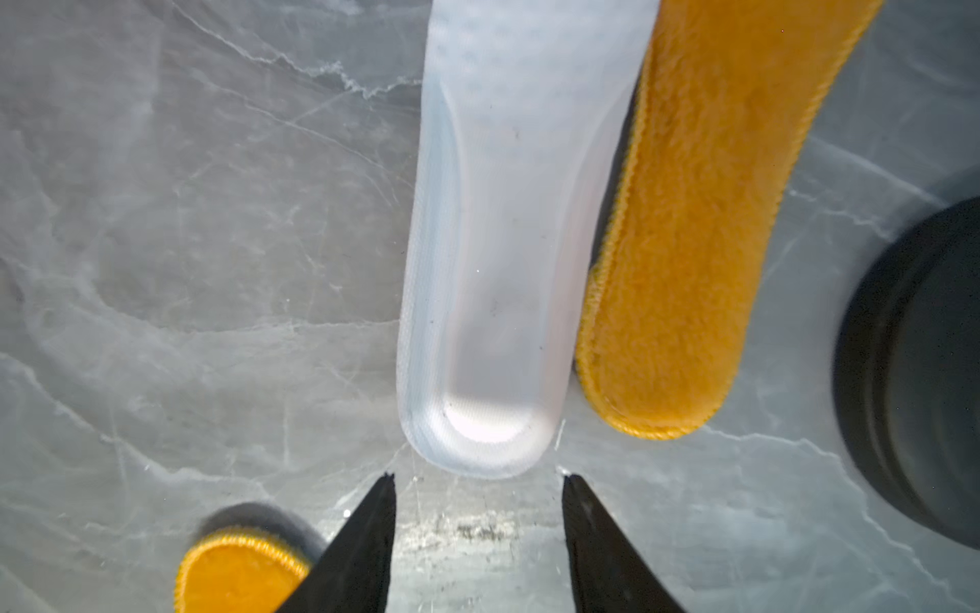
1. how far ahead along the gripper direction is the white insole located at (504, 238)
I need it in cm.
6.1 cm
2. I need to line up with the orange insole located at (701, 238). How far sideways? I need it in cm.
right by 7.2 cm
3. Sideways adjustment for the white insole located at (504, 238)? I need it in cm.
right by 0.8 cm
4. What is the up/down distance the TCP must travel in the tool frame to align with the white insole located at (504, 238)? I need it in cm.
up by 5.0 cm
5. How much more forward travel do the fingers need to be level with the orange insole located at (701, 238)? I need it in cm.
4.8 cm
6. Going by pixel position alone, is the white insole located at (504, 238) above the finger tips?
yes
